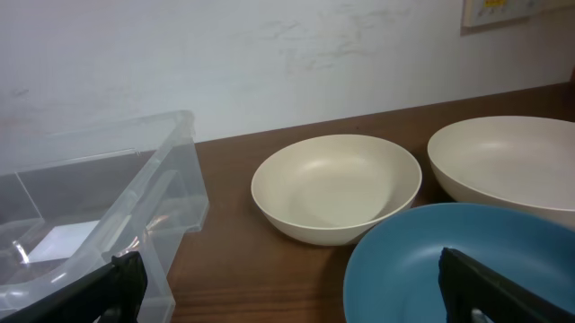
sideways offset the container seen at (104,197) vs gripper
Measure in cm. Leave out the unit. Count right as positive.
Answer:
-27.5
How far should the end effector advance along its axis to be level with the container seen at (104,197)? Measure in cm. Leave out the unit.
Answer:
30.1
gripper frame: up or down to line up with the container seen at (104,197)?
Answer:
down
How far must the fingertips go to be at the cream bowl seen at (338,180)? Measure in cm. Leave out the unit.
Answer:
33.2
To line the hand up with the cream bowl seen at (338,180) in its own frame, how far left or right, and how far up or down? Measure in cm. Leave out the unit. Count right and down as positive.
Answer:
(7.4, 12.9)
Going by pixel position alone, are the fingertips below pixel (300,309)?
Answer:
no
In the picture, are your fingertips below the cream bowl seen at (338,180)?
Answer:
yes
